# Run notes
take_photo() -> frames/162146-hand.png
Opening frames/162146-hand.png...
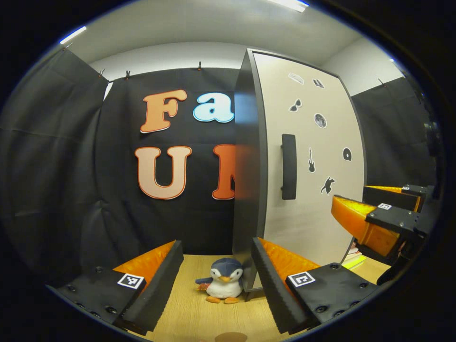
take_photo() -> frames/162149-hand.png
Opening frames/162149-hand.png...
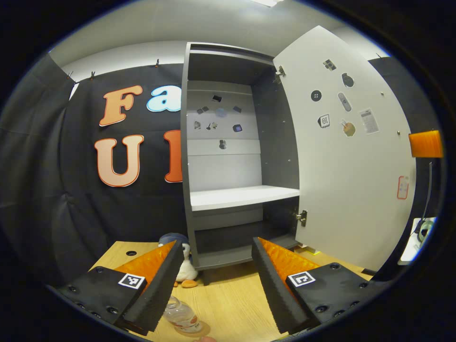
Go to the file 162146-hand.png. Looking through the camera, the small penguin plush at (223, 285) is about 35.8 cm away.
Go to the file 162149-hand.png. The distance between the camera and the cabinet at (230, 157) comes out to 66.5 cm.
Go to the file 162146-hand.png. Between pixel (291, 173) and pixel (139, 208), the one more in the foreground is pixel (291, 173).
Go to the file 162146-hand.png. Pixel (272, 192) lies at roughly 31.3 cm from the camera.
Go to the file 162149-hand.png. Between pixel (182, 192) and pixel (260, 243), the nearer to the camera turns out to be pixel (260, 243).
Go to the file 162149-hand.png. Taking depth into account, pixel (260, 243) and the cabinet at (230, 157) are 55.5 cm apart.
